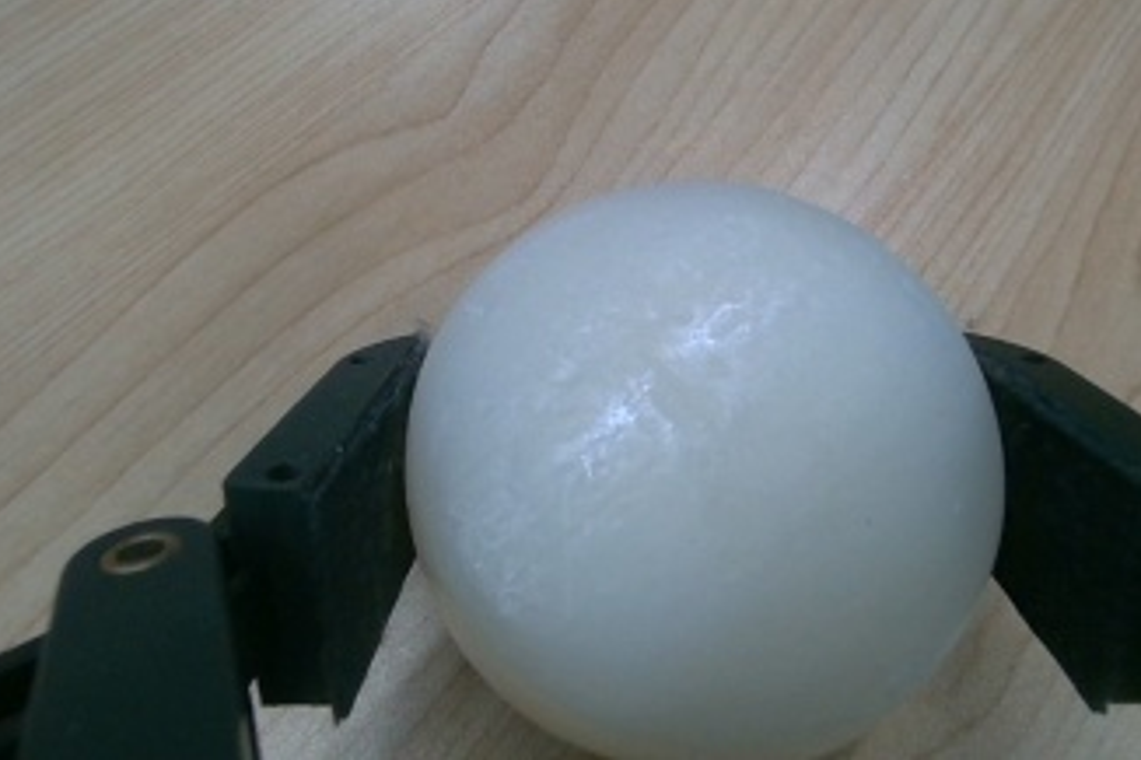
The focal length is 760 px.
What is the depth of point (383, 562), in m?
0.080
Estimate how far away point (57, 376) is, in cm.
12.5
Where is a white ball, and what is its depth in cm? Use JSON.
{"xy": [705, 443], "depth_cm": 6.8}
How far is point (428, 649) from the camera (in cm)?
10.8
